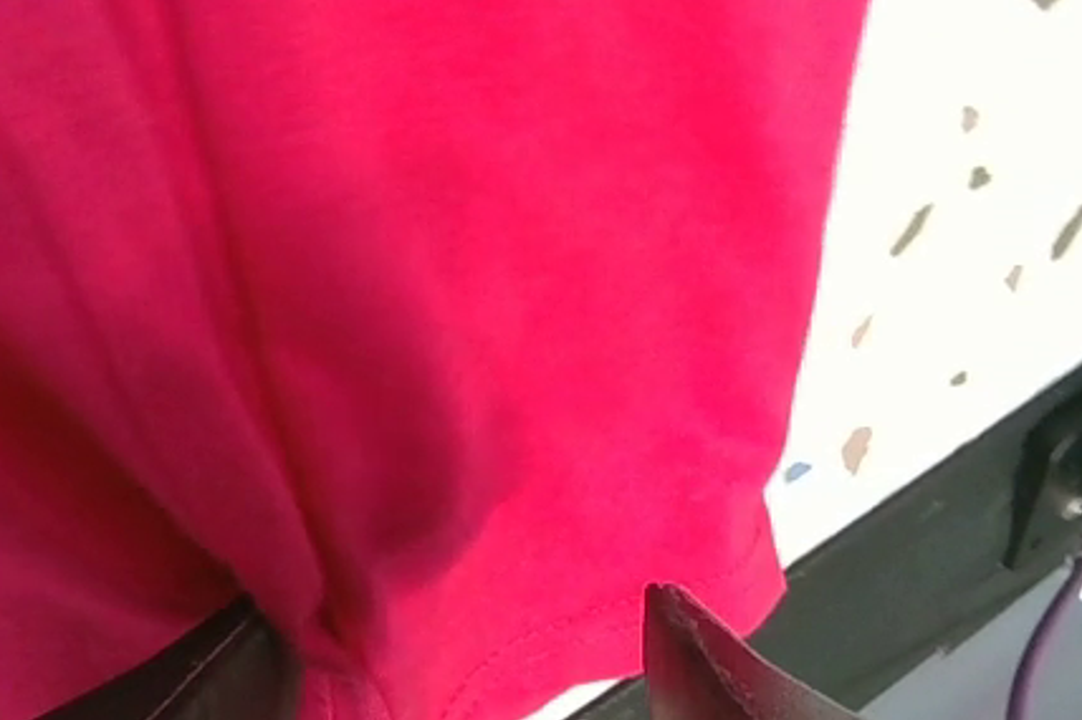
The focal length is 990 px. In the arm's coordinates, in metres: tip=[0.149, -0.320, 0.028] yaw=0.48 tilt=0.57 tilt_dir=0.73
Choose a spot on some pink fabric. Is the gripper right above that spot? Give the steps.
Pink fabric: at (297, 213)
Where the gripper would land: (451, 573)
Gap right in the image ≈ -0.013 m
Gap up in the image ≈ 0.061 m
Image right, in the arm's axes = (cos(yaw), sin(yaw)) = (cos(0.48), sin(0.48)) = (0.887, 0.462)
Image up, in the arm's axes = (-sin(yaw), cos(yaw)) = (-0.462, 0.887)
Move = gap right × image right + gap up × image up = -0.013 × (0.887, 0.462) + 0.061 × (-0.462, 0.887) = (-0.040, 0.048) m
New position = tip + move = (0.149, -0.320) + (-0.040, 0.048) = (0.109, -0.272) m
Distance to move = √((-0.040)² + 0.048²) = 0.062 m
Lined up (within 0.02 m)? 0.062 ≥ 0.02, so no
